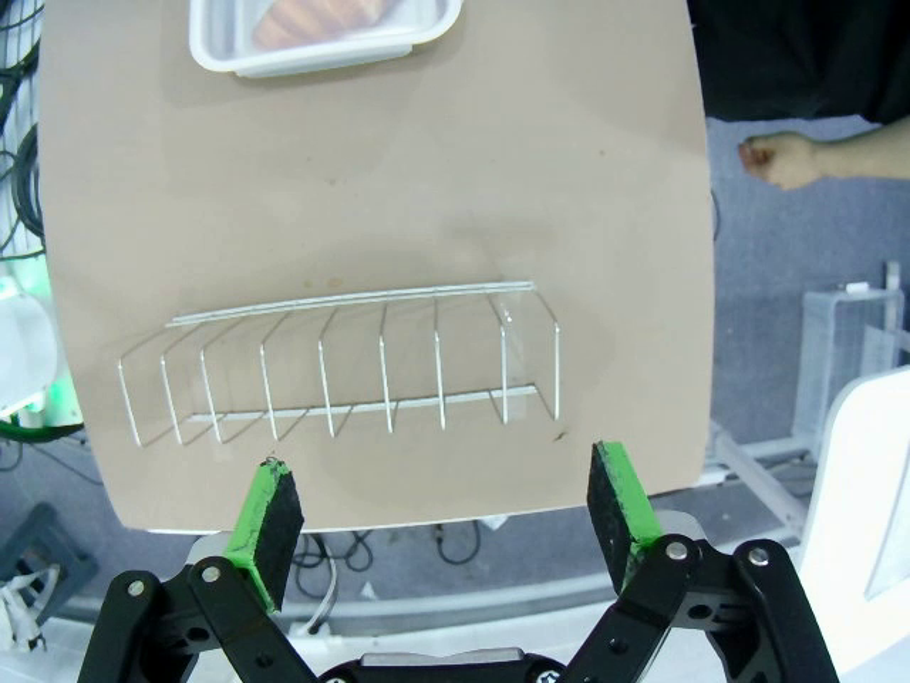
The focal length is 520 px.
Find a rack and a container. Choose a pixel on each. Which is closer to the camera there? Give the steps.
Rack: at (514, 305), depth ≈ 40.3 cm
Container: at (222, 24), depth ≈ 32.1 cm
Comparison: 32.1 < 40.3
Closer: container
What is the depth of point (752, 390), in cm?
140.2
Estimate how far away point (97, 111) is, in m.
0.341
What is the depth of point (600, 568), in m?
1.536
